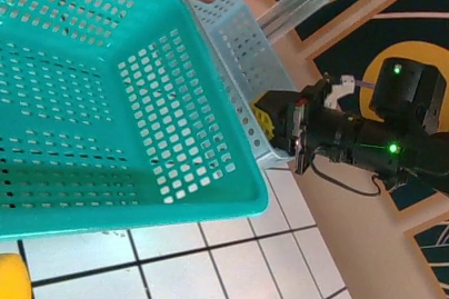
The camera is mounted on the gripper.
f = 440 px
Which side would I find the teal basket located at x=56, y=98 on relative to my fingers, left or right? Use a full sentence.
Horizontally, the teal basket located at x=56, y=98 is offset from the gripper to the left.

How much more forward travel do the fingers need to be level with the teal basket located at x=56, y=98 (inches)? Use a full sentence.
The teal basket located at x=56, y=98 lies ahead of the gripper tips, along the gripper axis, by 11.4 in.

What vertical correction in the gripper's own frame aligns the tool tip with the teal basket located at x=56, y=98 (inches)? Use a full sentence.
In the gripper's own frame, the vertical correction needed to align with the teal basket located at x=56, y=98 is 3.4 in down.

